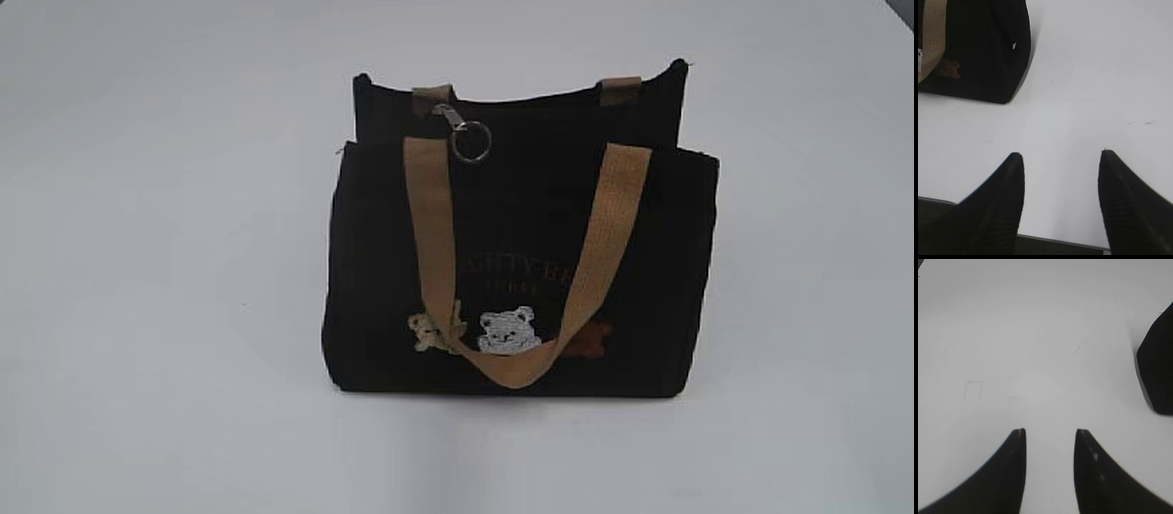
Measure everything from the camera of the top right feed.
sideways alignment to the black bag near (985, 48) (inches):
left: 3.8
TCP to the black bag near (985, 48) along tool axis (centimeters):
25.6
